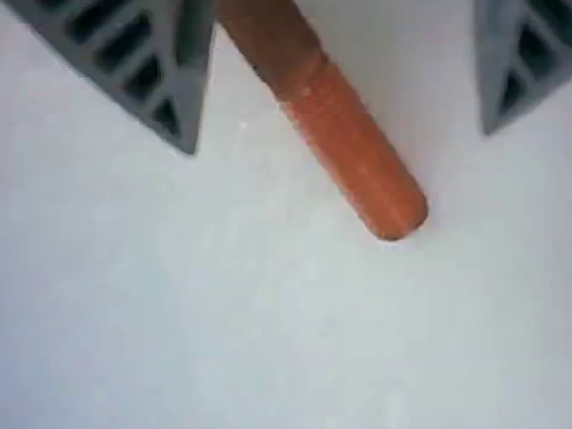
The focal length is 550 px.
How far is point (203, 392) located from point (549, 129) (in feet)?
0.489

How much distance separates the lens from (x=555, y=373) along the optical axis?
16.4 cm

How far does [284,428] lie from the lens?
169mm

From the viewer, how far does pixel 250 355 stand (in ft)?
0.586

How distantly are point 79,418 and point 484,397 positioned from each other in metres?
0.127

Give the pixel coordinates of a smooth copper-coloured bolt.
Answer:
[361, 166]

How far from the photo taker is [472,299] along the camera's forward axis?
17.6 cm

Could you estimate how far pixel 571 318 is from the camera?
170 mm

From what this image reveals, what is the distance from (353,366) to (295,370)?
0.018 metres

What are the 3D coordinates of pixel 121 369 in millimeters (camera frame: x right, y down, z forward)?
(-55, 52, 183)

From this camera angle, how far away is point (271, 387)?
0.569 feet

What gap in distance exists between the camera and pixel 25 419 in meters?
0.180

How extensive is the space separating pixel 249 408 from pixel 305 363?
23 mm

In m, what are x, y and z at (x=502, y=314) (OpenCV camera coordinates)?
(0.068, 0.031, 0.173)

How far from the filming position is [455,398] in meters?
0.165
